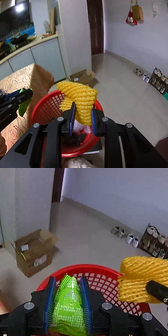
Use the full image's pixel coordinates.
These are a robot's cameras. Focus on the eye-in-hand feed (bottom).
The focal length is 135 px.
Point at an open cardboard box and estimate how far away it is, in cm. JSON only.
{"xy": [34, 251], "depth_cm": 92.7}
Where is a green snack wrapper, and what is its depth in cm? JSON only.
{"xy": [69, 306], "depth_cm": 9.0}
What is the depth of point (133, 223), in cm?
169.3
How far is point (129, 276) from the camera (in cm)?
15.4
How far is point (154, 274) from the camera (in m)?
0.14
